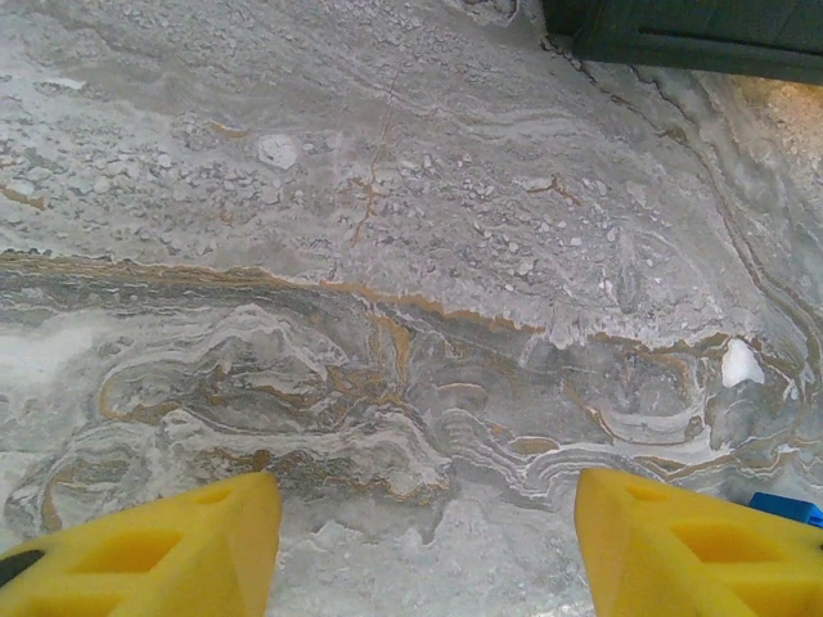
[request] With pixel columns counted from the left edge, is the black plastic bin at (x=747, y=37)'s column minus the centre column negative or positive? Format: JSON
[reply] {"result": "positive"}
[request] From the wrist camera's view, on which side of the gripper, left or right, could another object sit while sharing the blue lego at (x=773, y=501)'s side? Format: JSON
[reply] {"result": "right"}
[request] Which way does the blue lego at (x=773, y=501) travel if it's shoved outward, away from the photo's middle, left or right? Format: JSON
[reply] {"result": "right"}
